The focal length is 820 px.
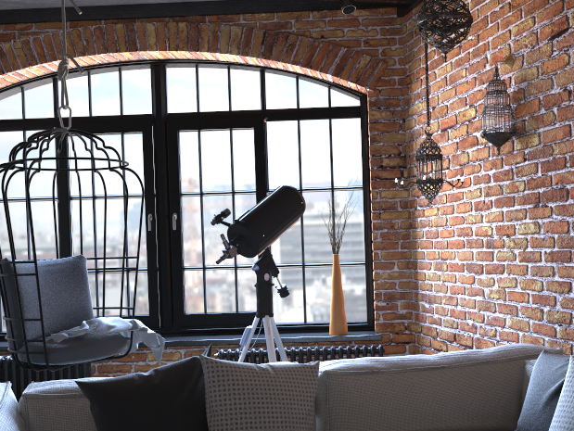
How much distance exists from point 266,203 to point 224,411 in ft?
6.81

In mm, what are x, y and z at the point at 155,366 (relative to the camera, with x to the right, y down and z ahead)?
(-870, 1003, 5470)

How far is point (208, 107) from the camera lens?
43.6 meters

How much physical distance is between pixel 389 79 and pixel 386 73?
0.04 m

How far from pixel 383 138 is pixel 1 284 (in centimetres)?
254

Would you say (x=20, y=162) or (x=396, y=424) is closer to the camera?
(x=396, y=424)

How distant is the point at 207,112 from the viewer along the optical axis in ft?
19.0

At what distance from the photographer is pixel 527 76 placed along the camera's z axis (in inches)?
149

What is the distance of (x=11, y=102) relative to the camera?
42070mm

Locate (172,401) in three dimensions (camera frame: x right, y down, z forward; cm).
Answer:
(-38, 62, 272)

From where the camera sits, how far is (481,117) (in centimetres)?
391

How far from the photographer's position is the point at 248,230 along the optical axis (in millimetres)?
4455

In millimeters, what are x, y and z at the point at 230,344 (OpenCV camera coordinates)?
(-368, 842, 5367)

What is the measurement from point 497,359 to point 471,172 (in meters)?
1.44

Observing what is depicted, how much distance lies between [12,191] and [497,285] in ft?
133

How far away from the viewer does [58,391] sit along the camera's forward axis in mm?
2860

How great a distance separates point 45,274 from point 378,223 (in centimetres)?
216

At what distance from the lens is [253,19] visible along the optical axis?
216 inches

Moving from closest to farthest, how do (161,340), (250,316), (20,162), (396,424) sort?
(396,424), (20,162), (161,340), (250,316)

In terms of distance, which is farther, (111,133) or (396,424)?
(111,133)

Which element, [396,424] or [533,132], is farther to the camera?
[533,132]

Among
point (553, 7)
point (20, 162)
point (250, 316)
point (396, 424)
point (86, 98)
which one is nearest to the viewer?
point (396, 424)

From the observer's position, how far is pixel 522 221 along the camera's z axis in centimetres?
384
